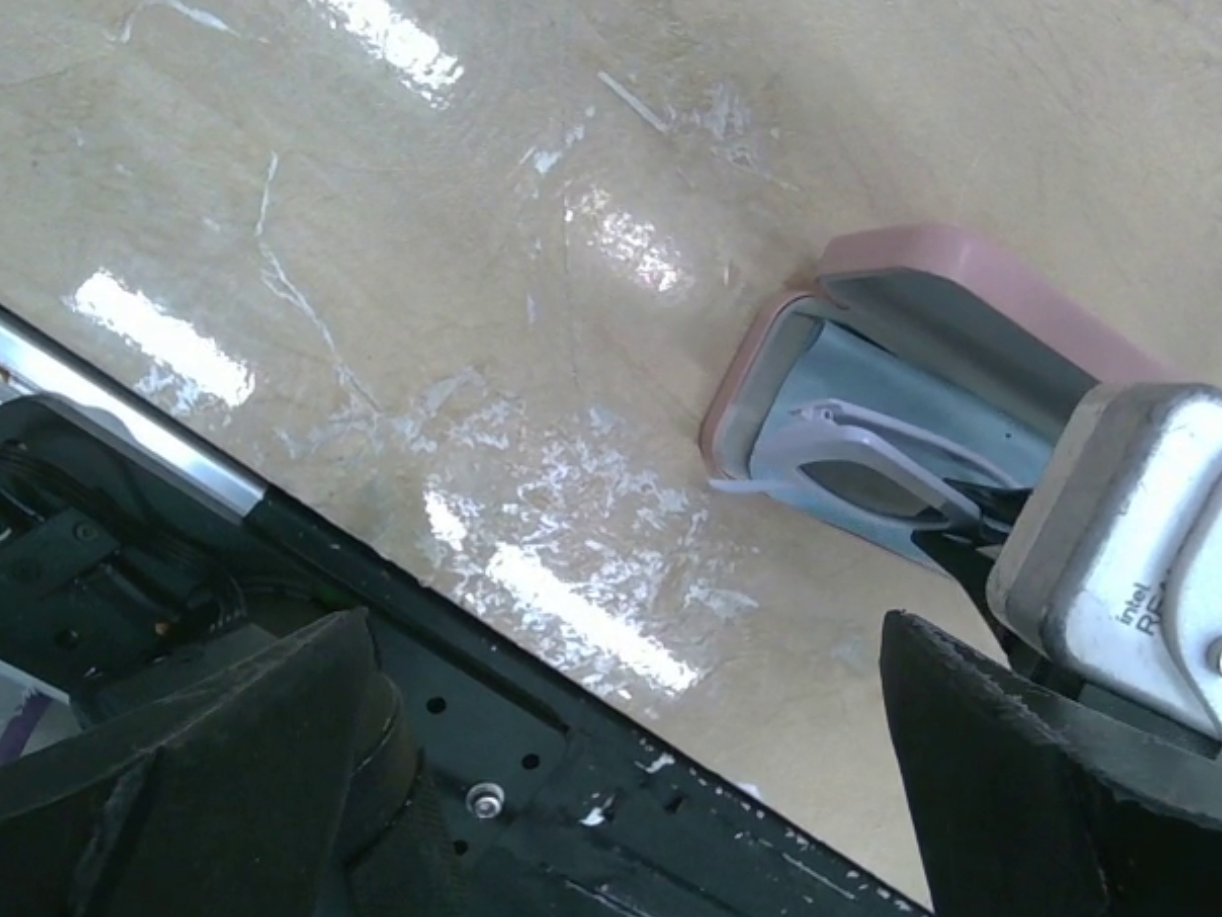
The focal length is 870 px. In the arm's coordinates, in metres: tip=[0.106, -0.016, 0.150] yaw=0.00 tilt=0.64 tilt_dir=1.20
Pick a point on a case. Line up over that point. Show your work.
Case: at (974, 270)
Going straight down, the gripper lands at: (525, 453)
Gap right in the picture ≈ 0.104 m
Gap up in the picture ≈ 0.060 m
Picture right, in the arm's axes = (cos(yaw), sin(yaw)) = (cos(0.00), sin(0.00)) = (1.000, 0.000)
Picture up, in the arm's axes = (-sin(yaw), cos(yaw)) = (0.000, 1.000)
Move = gap right × picture right + gap up × picture up = 0.104 × (1.000, 0.000) + 0.060 × (0.000, 1.000) = (0.104, 0.060) m
New position = tip + move = (0.106, -0.016) + (0.104, 0.060) = (0.210, 0.044) m
Distance to move = √(0.104² + 0.060²) = 0.120 m
Lined up before moving (within 0.02 m)? 0.120 ≥ 0.02, so no
